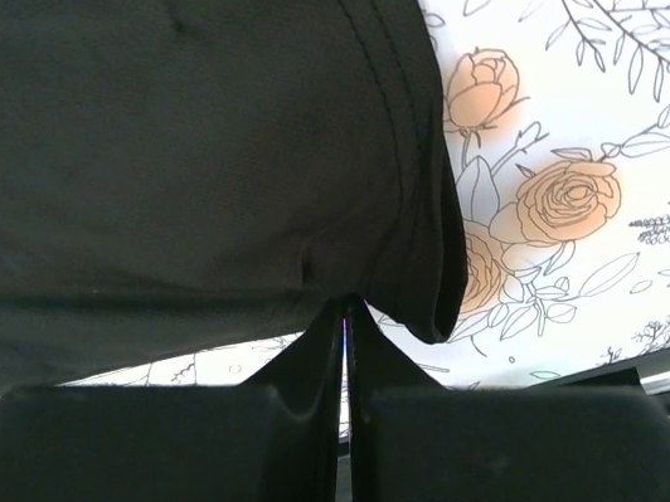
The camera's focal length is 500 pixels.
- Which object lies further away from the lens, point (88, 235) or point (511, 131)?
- Point (88, 235)
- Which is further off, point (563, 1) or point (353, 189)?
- Point (353, 189)
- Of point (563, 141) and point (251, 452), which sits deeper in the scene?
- Point (563, 141)
